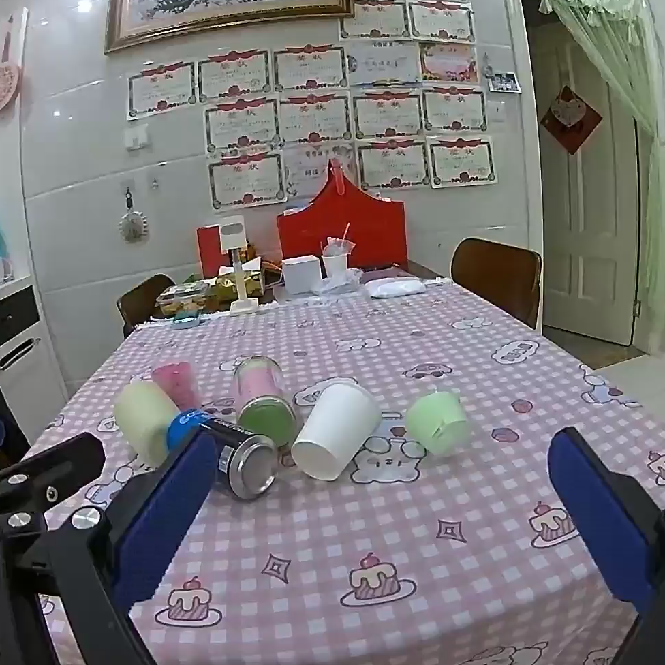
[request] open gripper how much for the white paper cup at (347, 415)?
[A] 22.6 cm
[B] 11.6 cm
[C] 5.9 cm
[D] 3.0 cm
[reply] C
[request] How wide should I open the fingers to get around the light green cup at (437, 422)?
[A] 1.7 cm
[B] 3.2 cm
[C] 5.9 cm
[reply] C
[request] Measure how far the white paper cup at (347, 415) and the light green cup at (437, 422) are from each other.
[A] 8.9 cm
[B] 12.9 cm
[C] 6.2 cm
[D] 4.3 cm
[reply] A
